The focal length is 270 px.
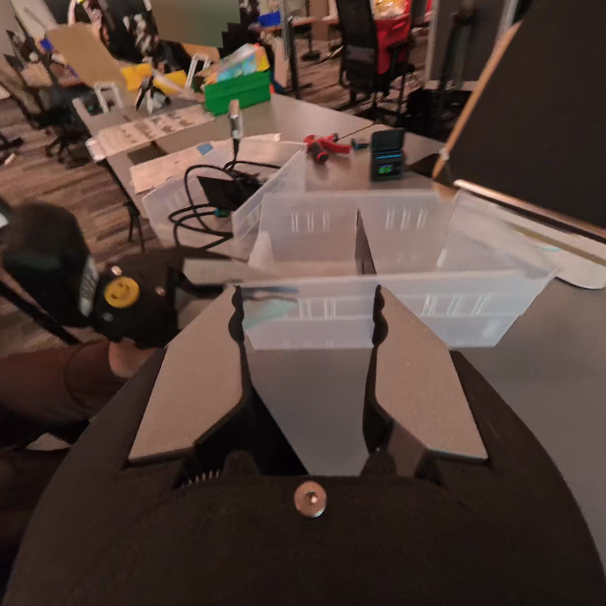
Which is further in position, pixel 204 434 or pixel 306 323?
pixel 306 323

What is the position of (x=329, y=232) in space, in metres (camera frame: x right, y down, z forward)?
(0.040, -0.104, 0.405)

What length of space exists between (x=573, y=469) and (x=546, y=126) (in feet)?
1.303

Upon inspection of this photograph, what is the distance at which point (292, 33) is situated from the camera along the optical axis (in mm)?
1555

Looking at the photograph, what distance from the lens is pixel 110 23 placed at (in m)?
3.515

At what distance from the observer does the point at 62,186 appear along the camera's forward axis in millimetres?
2909

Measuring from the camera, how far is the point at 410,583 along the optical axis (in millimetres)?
39

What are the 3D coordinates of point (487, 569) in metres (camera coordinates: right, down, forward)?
(0.028, 0.041, 0.040)

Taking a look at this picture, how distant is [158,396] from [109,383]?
10.66 inches

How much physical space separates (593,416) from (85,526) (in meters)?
0.429

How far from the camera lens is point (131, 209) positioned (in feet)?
6.405

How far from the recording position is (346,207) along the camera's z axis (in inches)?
15.11

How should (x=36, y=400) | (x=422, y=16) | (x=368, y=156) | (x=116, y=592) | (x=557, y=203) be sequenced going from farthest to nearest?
(x=422, y=16)
(x=368, y=156)
(x=557, y=203)
(x=36, y=400)
(x=116, y=592)

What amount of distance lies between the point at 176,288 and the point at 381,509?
9.33 inches

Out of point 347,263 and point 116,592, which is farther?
point 347,263

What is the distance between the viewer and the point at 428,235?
40.5 centimetres

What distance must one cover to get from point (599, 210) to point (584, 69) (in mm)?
164

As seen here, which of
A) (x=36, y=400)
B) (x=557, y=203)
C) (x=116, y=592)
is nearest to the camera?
(x=116, y=592)

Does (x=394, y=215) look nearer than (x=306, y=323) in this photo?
No

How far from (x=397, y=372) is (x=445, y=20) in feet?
3.503

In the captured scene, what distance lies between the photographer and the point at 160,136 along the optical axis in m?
1.065

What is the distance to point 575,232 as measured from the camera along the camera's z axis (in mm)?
330

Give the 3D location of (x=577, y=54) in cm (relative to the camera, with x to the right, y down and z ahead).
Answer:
(32.3, -29.2, 32.1)
